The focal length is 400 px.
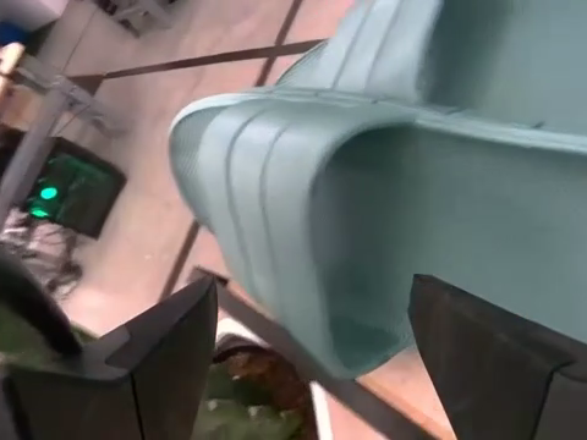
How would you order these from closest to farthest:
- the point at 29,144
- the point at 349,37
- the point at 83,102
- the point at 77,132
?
the point at 349,37 < the point at 29,144 < the point at 83,102 < the point at 77,132

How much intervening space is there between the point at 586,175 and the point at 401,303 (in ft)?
0.242

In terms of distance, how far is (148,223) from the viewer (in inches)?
86.45

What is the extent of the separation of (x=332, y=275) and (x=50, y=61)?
5853mm

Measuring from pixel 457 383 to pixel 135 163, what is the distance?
2707 mm

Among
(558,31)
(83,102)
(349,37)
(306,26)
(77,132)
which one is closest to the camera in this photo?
(558,31)

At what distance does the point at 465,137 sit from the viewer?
12.2 cm

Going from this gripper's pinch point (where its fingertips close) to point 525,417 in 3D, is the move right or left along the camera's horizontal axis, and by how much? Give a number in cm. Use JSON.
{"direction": "right", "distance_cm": 3.1}

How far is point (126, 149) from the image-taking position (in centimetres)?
268.4

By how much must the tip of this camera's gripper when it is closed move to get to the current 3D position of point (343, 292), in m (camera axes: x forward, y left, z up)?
(0.051, -0.014, -0.009)

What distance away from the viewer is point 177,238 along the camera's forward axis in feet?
6.506

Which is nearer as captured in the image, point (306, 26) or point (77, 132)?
point (306, 26)

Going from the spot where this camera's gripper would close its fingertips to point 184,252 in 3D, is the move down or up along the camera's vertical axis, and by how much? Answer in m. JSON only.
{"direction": "down", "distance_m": 0.138}

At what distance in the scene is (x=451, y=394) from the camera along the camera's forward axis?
0.085m

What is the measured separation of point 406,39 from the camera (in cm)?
15.9

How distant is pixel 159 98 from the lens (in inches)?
105.31

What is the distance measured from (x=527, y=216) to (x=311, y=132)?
74 millimetres

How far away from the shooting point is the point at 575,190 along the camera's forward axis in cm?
11.7

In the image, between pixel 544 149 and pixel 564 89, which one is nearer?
pixel 544 149

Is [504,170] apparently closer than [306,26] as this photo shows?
Yes

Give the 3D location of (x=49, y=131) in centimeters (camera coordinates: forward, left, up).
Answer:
(231.1, 146.5, 53.2)

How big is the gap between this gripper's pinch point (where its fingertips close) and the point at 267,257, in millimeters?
42

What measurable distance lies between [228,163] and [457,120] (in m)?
0.082

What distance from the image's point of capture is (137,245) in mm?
2171

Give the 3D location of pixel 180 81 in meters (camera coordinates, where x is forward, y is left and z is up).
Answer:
(2.580, 0.746, 0.913)

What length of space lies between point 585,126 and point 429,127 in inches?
2.62

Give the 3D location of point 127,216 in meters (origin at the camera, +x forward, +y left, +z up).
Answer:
(2.345, 0.999, 0.018)
